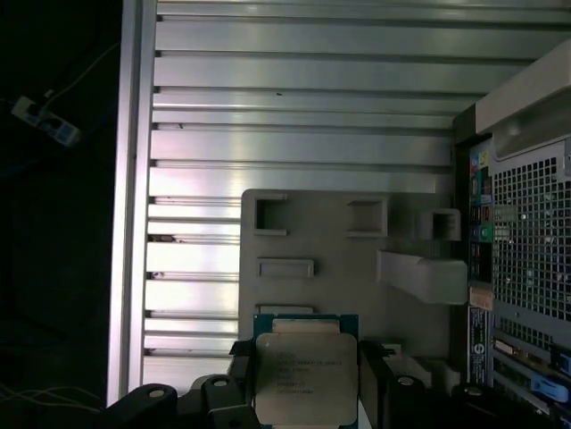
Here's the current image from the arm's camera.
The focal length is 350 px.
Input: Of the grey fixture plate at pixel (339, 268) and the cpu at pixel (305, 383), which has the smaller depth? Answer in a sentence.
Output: Between the cpu at pixel (305, 383) and the grey fixture plate at pixel (339, 268), the nearer to the camera turns out to be the cpu.
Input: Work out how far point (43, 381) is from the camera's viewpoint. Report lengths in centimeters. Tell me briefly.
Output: Measured from the camera, point (43, 381) is 116.7 cm away.
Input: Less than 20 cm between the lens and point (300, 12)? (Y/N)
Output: N
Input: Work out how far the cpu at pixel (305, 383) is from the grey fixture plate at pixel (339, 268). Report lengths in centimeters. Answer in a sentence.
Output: distance from the cpu at pixel (305, 383) to the grey fixture plate at pixel (339, 268) is roughly 22.5 cm
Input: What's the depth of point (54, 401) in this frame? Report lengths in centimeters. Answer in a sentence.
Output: From the viewpoint of this photo, point (54, 401) is 116.4 cm away.
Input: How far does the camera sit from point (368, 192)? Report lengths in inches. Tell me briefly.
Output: The depth of point (368, 192) is 14.5 in.
